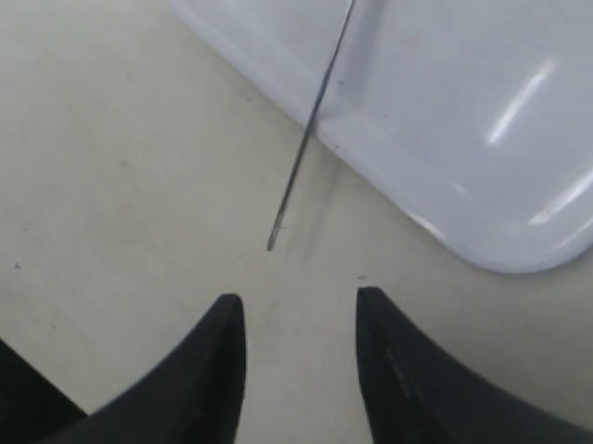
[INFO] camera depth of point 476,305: 0.19 m
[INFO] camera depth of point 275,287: 0.21 m
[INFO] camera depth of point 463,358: 0.19 m
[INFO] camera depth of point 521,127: 0.17 m
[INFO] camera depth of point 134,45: 0.20 m
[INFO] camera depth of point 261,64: 0.18 m
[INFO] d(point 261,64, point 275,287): 0.10 m
